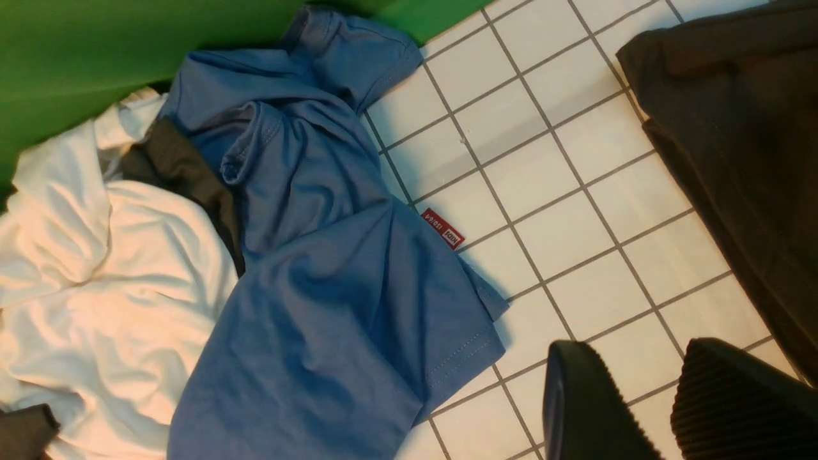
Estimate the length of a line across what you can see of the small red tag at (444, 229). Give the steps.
Real size ~ 3.1 cm
Edges: (425, 210), (460, 245)
Apparent size = sqrt((460 - 425)**2 + (245 - 210)**2) = 49 px
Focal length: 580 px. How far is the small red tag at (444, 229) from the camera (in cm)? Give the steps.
Depth = focal length * real size / apparent size = 580 * 3.1 / 49 = 36.7 cm
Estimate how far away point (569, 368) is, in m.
0.102
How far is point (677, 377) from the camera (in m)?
0.110
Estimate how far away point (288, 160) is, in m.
0.333
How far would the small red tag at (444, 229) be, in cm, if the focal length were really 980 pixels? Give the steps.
Depth = focal length * real size / apparent size = 980 * 3.1 / 49 = 62.0 cm
